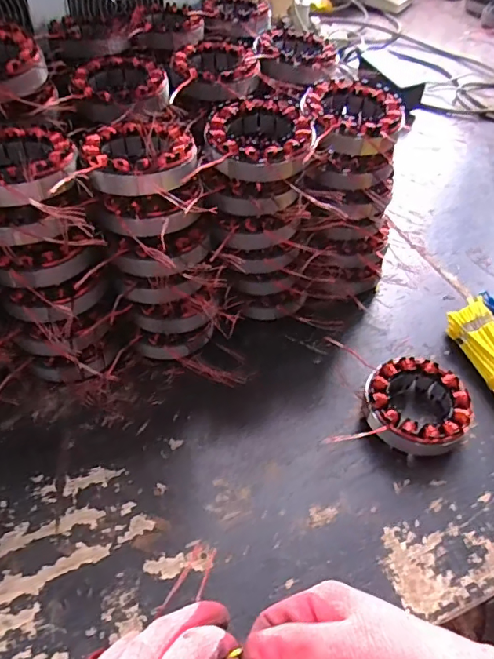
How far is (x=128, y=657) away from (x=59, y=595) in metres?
0.111

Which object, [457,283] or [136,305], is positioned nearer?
[136,305]

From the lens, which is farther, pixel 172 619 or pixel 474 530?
pixel 474 530

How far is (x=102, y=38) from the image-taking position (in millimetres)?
545

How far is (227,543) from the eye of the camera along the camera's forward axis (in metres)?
0.364

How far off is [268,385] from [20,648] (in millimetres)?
262

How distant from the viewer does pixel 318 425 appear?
1.435ft

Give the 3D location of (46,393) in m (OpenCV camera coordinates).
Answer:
(-0.176, 0.056, 0.446)

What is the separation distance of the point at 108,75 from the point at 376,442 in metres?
0.413

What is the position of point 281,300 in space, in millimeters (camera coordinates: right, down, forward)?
(34, -29, 502)

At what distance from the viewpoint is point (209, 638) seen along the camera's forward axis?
0.850 feet

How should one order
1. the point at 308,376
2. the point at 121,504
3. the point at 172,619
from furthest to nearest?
the point at 308,376
the point at 121,504
the point at 172,619

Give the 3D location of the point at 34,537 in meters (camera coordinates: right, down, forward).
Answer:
(-0.151, 0.147, 0.360)

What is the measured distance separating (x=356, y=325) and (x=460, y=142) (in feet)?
1.531

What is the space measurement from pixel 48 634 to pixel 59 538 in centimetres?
6.1

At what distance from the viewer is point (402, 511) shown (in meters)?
0.388

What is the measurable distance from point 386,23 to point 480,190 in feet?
2.253

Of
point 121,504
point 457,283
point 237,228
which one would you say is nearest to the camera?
point 121,504

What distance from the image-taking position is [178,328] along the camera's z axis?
1.486ft

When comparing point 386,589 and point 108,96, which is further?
point 108,96

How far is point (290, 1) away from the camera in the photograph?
3.119 ft

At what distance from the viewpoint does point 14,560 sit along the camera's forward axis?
1.143ft

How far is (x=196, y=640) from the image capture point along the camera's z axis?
10.06 inches
